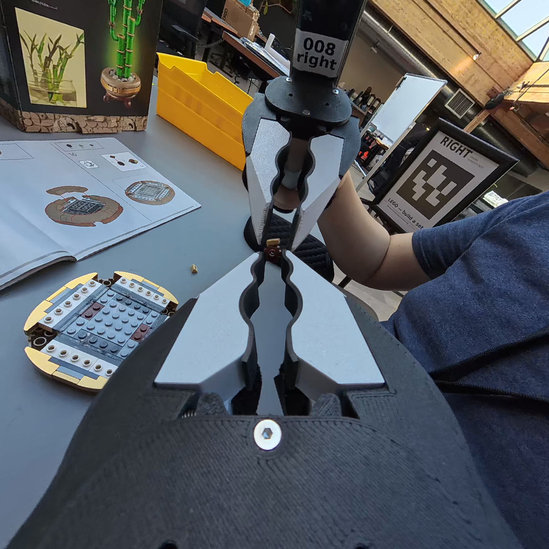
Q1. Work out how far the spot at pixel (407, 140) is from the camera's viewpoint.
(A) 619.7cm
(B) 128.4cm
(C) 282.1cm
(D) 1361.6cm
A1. C

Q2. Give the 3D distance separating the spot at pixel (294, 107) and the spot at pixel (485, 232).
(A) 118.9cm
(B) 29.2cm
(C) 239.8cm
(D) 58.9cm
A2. B

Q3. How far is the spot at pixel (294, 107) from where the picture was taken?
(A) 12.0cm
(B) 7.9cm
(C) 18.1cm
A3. C

